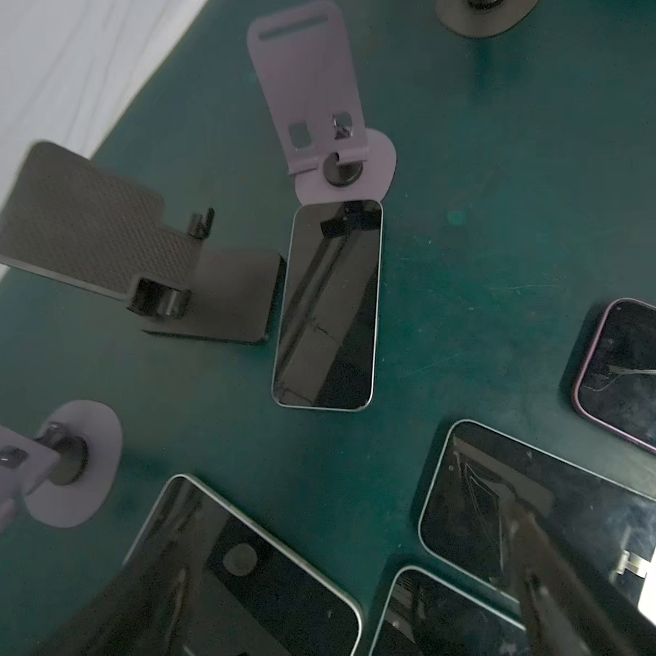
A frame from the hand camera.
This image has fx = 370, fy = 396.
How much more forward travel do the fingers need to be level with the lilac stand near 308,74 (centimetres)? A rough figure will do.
approx. 20 cm
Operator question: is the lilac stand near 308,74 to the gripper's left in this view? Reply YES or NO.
YES
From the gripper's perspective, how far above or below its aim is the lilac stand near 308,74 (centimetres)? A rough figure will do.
up 11 cm
